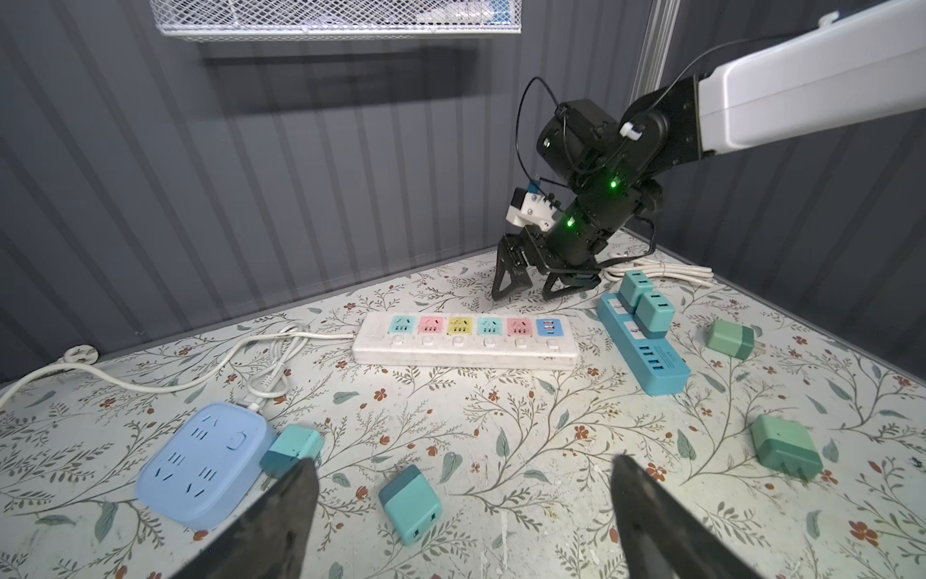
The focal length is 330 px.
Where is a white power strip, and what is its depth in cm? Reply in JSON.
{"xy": [464, 340], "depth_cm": 44.0}
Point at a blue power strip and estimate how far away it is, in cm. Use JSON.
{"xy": [660, 370], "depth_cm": 39.1}
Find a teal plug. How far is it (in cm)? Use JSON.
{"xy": [410, 501], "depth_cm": 29.0}
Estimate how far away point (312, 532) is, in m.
0.297
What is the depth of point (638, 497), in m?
0.080
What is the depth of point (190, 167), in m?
0.447
